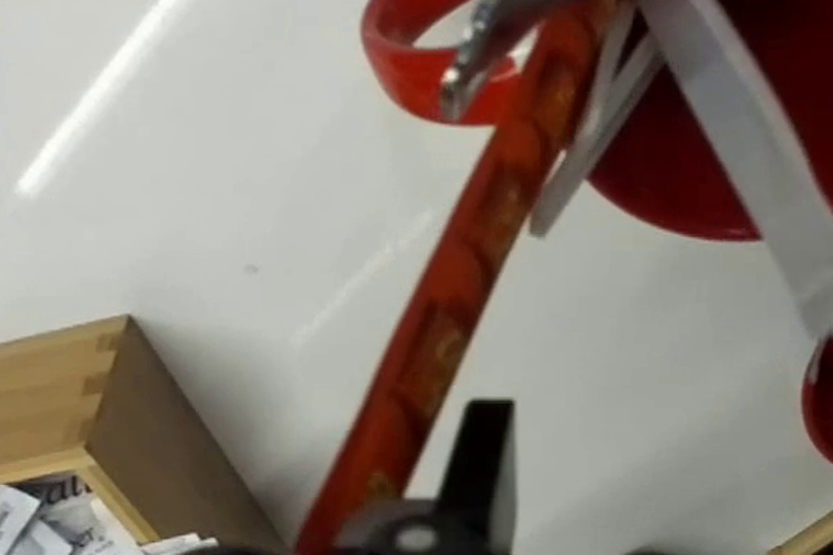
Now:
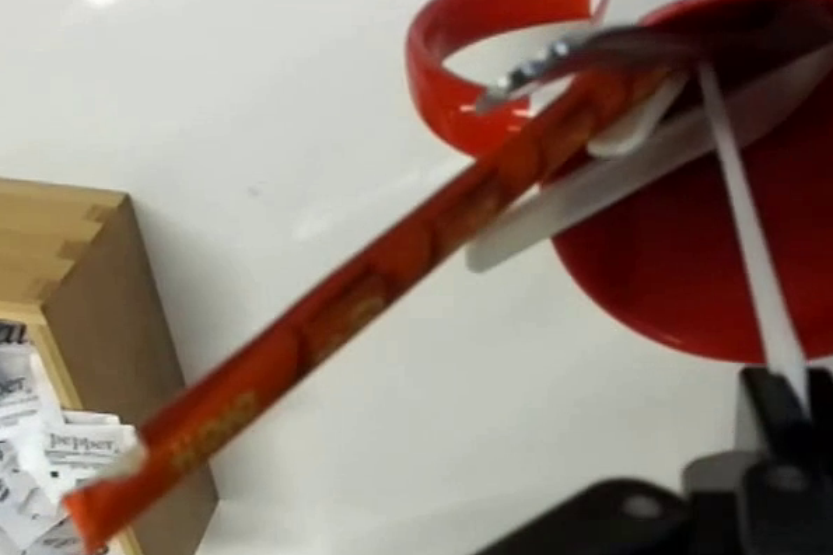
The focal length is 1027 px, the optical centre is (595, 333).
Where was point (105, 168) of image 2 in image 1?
[101, 296]
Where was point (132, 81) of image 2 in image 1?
[97, 199]
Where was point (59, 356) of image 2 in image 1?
[119, 492]
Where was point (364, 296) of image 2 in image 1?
moved
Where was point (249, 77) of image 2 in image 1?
[210, 153]
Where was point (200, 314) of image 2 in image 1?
[240, 410]
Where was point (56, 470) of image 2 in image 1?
out of view
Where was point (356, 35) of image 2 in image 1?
[301, 72]
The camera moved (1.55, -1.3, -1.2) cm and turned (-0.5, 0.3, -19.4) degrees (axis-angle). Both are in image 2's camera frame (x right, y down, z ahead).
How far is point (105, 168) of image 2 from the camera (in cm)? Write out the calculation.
In image 1: (101, 296)
Lens distortion: small
With the camera's turn undone = (101, 296) rotated by (0.5, -0.3, 19.4) degrees = (136, 124)
Shift in y = 124 - 168 = -44 px
Pixels from centre = 124 - 333 = -209 px
Depth = (focal length * move down - pixels from centre * move ahead) / shift = (1027 * (-1.3) - (-209) * (-1.2)) / (-44) = (-1335.1 - 250.8) / (-44) = -1585.9 / (-44) = 36.0 cm
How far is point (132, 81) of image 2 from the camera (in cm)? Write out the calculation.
In image 1: (97, 199)
Lens distortion: small
With the camera's turn undone = (97, 199) rotated by (0.5, -0.3, 19.4) degrees = (164, 30)
Shift in y = 30 - 81 = -51 px
Pixels from centre = 30 - 333 = -303 px
Depth = (focal length * move down - pixels from centre * move ahead) / shift = (1027 * (-1.3) - (-303) * (-1.2)) / (-51) = (-1335.1 - 363.6) / (-51) = -1698.7 / (-51) = 33.3 cm
